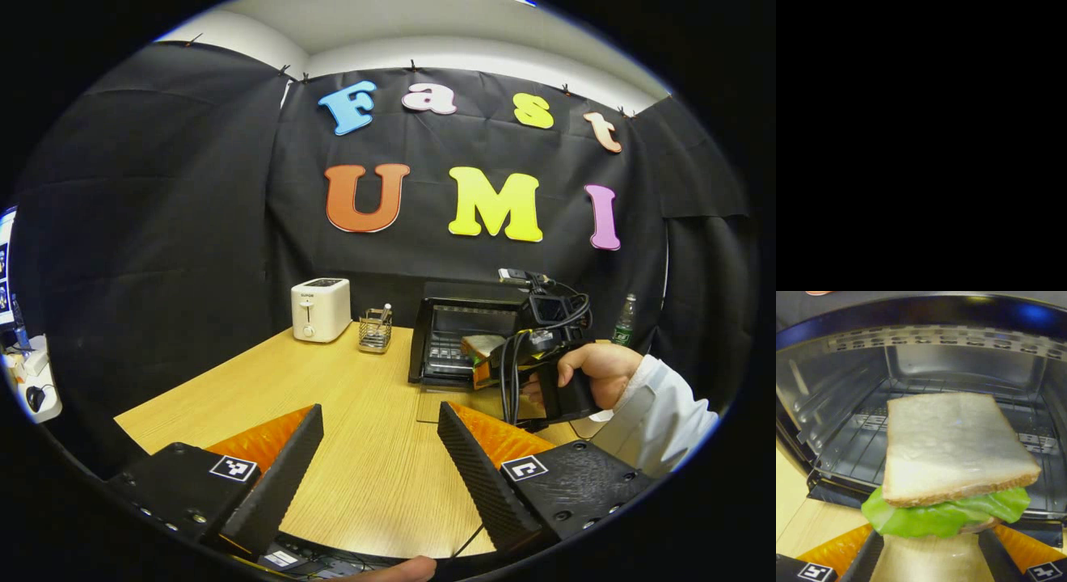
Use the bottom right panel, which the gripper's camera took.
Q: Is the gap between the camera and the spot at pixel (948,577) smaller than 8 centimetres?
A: No.
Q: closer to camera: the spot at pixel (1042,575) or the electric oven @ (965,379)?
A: The spot at pixel (1042,575).
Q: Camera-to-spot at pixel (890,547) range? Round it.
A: 16 centimetres.
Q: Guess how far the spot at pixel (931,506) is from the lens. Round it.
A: 11 centimetres.
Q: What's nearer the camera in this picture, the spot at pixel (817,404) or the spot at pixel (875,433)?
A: The spot at pixel (817,404).
